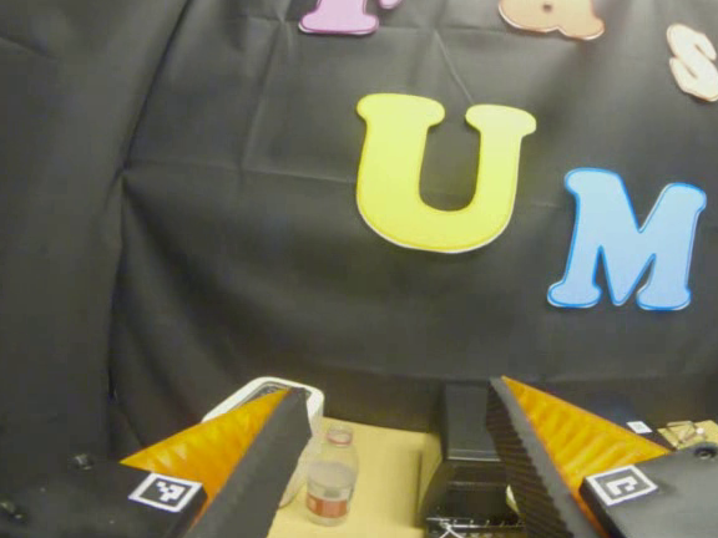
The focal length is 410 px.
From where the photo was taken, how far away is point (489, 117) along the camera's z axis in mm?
714

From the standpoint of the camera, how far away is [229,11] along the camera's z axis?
762 millimetres

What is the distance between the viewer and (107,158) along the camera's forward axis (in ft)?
2.146

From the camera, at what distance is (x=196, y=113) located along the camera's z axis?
762mm

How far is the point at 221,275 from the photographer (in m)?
0.799

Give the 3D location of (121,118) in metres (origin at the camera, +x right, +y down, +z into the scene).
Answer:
(-0.501, -0.327, 0.662)

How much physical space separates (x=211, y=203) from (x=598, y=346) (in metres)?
0.872

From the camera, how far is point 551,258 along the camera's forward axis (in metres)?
0.716

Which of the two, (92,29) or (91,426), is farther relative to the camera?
(91,426)

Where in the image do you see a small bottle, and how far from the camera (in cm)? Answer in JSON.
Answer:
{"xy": [332, 478], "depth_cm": 45.3}

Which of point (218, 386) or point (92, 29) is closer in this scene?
point (92, 29)

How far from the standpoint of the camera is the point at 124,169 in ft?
2.415

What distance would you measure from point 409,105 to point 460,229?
30.5 centimetres

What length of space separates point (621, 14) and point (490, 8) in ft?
1.162

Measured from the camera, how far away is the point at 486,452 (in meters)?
0.440

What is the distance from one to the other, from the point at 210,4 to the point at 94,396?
1.090m

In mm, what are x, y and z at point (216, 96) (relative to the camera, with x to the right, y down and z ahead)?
(-327, -421, 766)

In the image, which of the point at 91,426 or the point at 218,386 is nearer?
the point at 91,426
